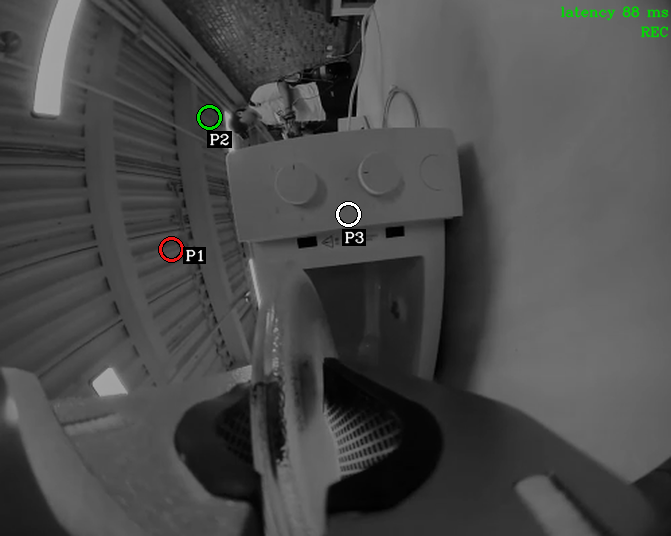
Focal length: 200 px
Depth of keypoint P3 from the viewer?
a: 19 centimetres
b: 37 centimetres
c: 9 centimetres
a
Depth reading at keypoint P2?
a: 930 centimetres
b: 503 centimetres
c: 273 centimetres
c
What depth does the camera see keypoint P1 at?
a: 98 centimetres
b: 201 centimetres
b
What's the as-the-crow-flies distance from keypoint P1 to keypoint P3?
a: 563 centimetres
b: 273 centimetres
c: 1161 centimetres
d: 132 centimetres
b
